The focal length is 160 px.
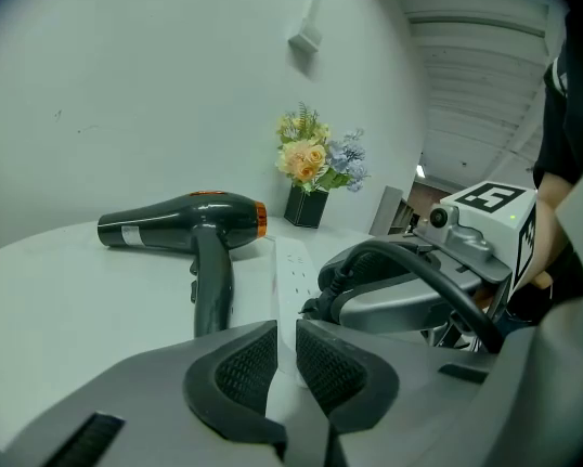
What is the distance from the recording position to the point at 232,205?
0.20 meters

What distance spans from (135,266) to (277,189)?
1.464 feet

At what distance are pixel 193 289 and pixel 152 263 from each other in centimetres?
10.4

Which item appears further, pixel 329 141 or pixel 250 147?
pixel 250 147

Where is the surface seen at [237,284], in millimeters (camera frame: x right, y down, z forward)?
(-67, 64, 192)

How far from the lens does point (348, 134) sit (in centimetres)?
41.5

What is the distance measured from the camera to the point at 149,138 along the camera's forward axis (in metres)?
0.25

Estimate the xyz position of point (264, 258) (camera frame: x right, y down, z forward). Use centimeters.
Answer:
(-4.5, 4.2, 27.0)

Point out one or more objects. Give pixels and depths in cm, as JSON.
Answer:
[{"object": "power strip", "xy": [290, 274], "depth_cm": 18.6}]

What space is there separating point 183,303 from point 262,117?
478mm

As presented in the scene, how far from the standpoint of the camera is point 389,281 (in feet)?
0.32

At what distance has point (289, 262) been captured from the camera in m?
0.21

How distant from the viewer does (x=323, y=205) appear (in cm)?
51.2

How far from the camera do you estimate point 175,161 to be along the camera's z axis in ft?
1.02

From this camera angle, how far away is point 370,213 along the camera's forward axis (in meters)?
1.13

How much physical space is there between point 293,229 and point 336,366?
41.7cm

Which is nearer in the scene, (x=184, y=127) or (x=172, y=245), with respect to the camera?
(x=172, y=245)

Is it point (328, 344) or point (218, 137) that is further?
point (218, 137)
